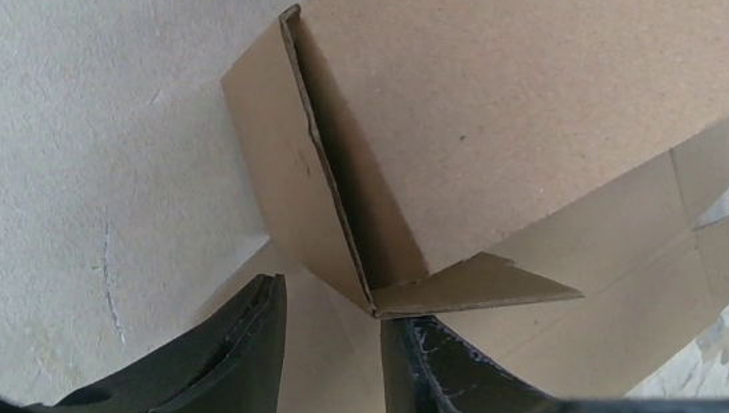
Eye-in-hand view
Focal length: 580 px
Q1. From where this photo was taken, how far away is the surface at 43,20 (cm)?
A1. 15.8 centimetres

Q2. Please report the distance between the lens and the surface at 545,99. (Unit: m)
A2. 0.103 metres

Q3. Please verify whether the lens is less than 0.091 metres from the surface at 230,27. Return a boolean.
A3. false

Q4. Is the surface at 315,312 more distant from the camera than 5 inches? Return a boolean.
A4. true

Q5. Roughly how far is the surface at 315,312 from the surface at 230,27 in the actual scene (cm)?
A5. 9.9 centimetres

